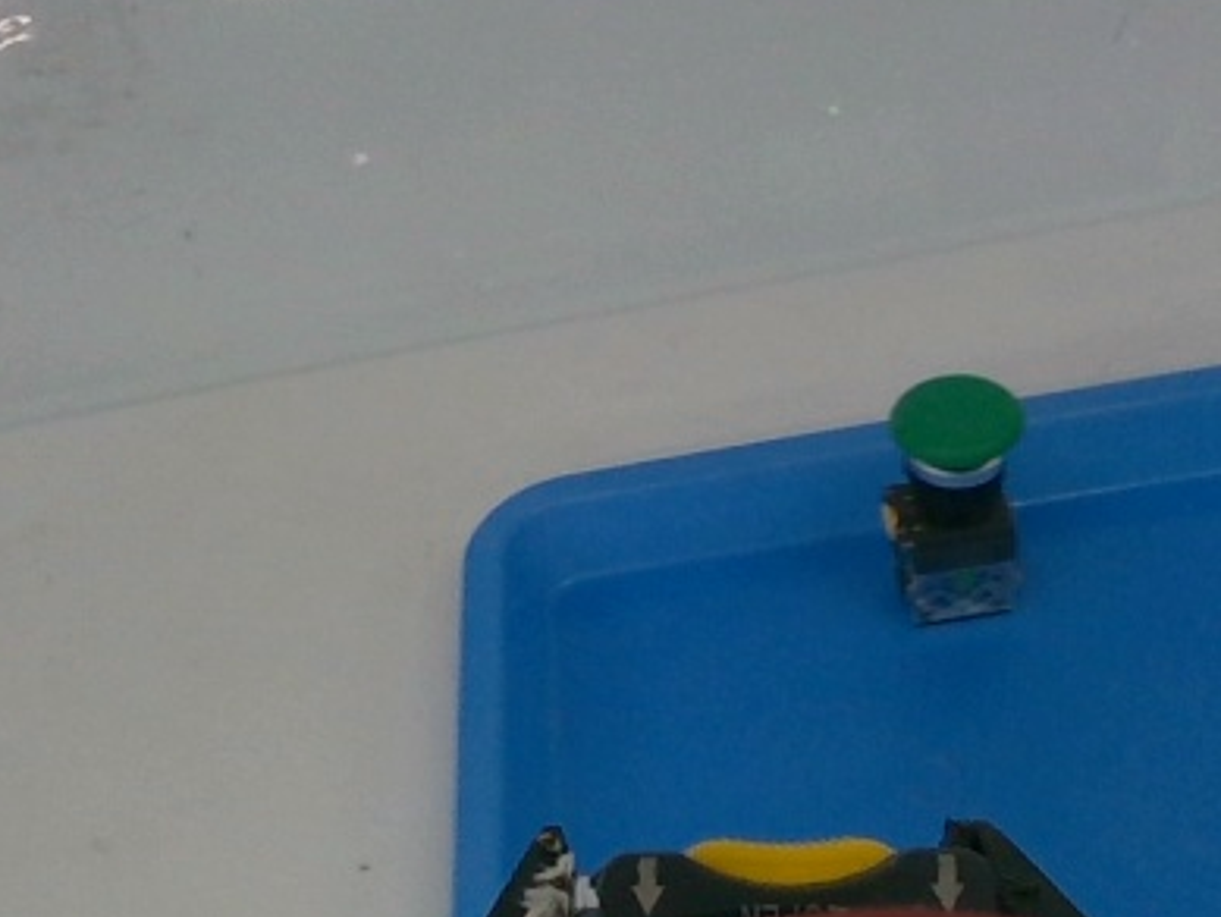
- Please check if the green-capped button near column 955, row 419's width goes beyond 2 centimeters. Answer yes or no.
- yes
